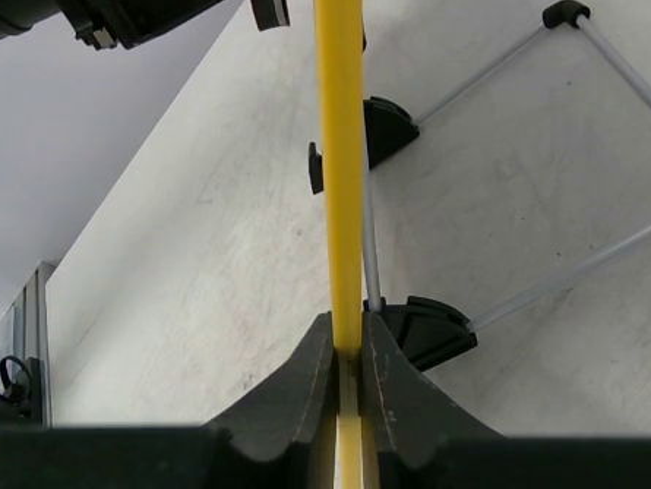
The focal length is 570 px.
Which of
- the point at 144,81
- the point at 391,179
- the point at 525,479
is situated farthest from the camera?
the point at 144,81

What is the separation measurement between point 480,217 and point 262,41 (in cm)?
40.0

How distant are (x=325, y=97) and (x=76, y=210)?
776mm

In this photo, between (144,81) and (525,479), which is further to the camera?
(144,81)

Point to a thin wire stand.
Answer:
[615, 65]

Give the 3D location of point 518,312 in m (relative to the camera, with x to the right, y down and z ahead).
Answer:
(0.080, 0.028, 0.231)

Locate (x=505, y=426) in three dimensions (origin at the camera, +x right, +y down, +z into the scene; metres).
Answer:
(0.069, 0.069, 0.212)

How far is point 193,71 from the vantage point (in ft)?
2.495

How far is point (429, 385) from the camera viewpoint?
9.5 cm

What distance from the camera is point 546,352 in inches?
8.43

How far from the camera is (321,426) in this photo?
0.280 feet

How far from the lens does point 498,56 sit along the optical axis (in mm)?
312

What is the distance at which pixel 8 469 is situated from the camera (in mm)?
32

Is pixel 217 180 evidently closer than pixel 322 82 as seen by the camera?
No

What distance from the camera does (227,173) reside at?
0.503 meters

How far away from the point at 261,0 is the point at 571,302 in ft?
0.718

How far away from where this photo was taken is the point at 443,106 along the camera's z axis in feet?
1.080

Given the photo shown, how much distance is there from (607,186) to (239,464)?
22.7cm
